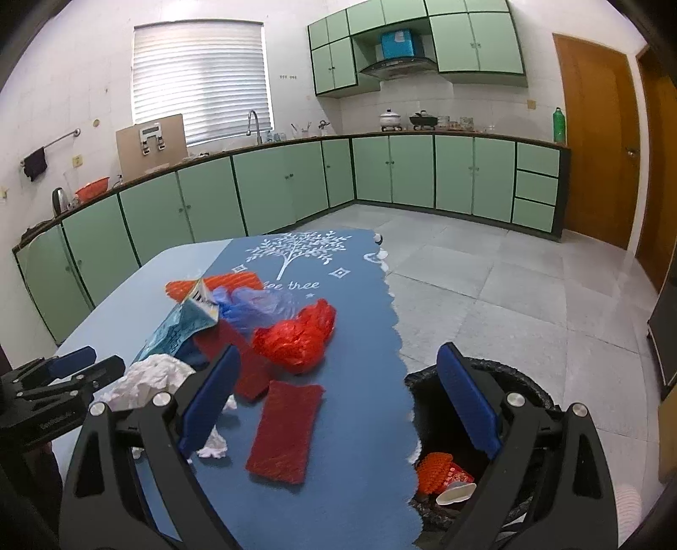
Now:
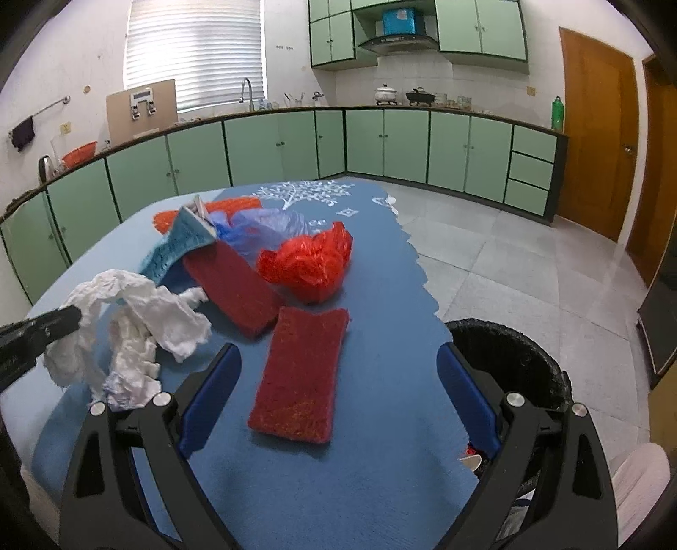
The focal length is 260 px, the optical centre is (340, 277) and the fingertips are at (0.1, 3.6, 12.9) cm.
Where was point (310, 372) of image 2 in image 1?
[290, 433]
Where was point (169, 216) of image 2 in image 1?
[180, 287]
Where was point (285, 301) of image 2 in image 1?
[274, 374]
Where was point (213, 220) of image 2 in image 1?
[215, 298]
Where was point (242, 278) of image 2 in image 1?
[241, 355]
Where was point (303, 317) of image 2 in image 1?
[287, 389]
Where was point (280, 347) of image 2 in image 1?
[269, 413]
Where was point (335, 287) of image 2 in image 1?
[316, 361]
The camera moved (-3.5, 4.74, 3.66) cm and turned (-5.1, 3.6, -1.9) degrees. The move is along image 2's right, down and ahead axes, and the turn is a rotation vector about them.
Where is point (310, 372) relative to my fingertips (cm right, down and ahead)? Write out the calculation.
Match in image 1: (290, 433)
Lens distortion: too large to triangulate
Depth ~ 13.8 cm
Right of the camera ~ -1.6 cm
Down from the camera ~ 5.3 cm
Offset = (right, down, depth) - fingertips = (-1.6, 5.3, 13.8) - (0.1, 3.6, 12.9) = (-1.7, 1.7, 0.9) cm
Between the fingers? no
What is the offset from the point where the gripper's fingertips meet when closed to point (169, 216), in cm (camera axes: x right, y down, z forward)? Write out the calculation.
Match in image 1: (180, 287)
Lens distortion: too large to triangulate
Depth ~ 23.5 cm
Right of the camera ~ -18.7 cm
Down from the camera ~ -6.6 cm
Offset = (right, down, depth) - fingertips = (-18.7, -6.6, 23.5) - (0.1, 3.6, 12.9) = (-18.8, -10.2, 10.6) cm
Between the fingers? no
